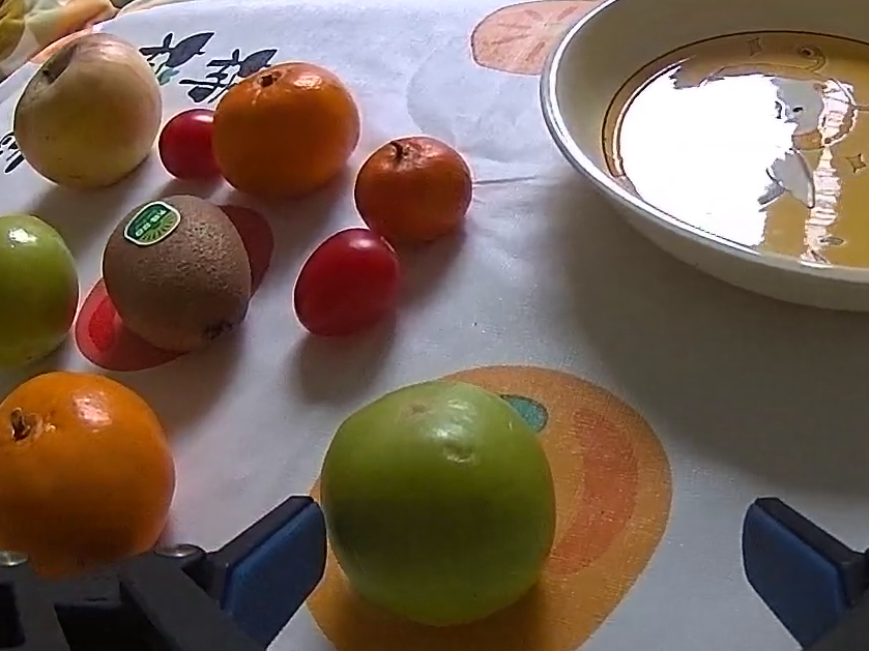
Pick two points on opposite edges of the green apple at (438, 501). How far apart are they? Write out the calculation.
Actual size ≈ 5.2 cm
Edge pixels: (417, 385), (461, 622)
Size in pixels = √((461 - 417)² + (622 - 385)²) = 241 px
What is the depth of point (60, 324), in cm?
23.7
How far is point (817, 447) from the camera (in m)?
0.19
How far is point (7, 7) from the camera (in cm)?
86.0
